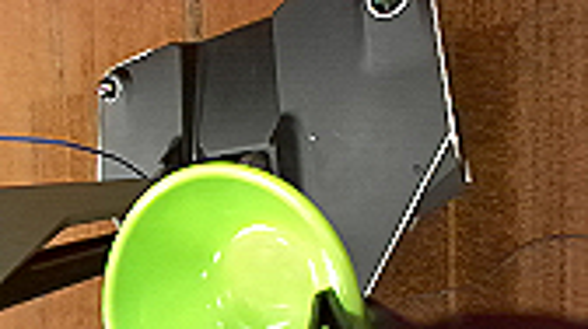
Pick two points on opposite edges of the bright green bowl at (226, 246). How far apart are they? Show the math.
Real span ~ 10.3 cm
Edges: (113, 246), (341, 246)
Apparent span = 341 - 113 = 228 px
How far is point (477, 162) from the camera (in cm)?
63.5
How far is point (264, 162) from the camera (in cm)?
45.2
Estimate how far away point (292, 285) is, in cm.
16.4
